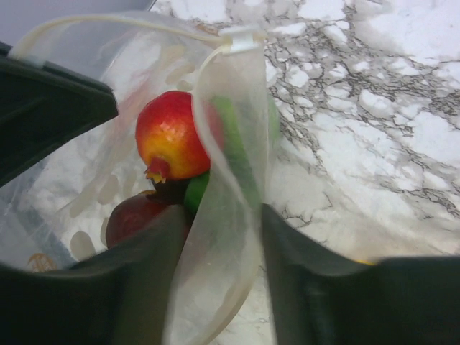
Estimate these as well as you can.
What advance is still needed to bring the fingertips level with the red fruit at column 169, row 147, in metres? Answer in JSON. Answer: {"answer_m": 0.067}
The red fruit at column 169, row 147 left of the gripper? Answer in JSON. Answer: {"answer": true}
